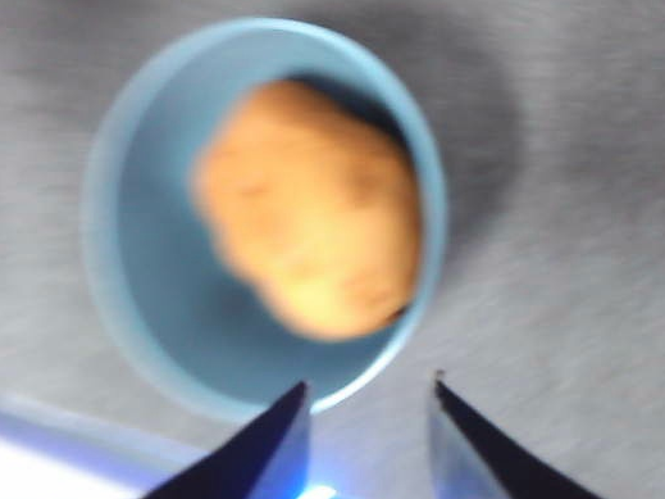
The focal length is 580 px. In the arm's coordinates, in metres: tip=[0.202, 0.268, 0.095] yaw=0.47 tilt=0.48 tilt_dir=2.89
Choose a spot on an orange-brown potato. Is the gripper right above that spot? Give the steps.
Orange-brown potato: at (311, 227)
Going straight down, the gripper lands at: (374, 394)
Error right in the picture ≈ -0.035 m
Error up in the picture ≈ 0.040 m
Picture right, in the arm's axes = (cos(yaw), sin(yaw)) = (cos(0.47), sin(0.47)) = (0.892, 0.453)
Picture up, in the arm's axes = (-sin(yaw), cos(yaw)) = (-0.453, 0.892)
Move = error right · picture right + error up · picture up = -0.035 · (0.892, 0.453) + 0.040 · (-0.453, 0.892) = (-0.049, 0.020) m
Goal = tip + move = (0.202, 0.268) + (-0.049, 0.020) = (0.153, 0.288) m
Distance to move = √((-0.049)² + 0.020²) = 0.053 m
Lined up (within 0.02 m)? 0.053 ≥ 0.02, so no
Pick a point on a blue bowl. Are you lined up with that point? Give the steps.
Blue bowl: at (149, 261)
Going straight down, the gripper lands at: (374, 394)
Error right in the picture ≈ -0.108 m
Error up in the picture ≈ 0.028 m
Picture right, in the arm's axes = (cos(yaw), sin(yaw)) = (cos(0.47), sin(0.47)) = (0.892, 0.453)
Picture up, in the arm's axes = (-sin(yaw), cos(yaw)) = (-0.453, 0.892)
Move = error right · picture right + error up · picture up = -0.108 · (0.892, 0.453) + 0.028 · (-0.453, 0.892) = (-0.109, -0.024) m
Goal = tip + move = (0.202, 0.268) + (-0.109, -0.024) = (0.093, 0.244) m
Distance to move = √((-0.109)² + (-0.024)²) = 0.112 m
Lined up (within 0.02 m)? 0.112 ≥ 0.02, so no
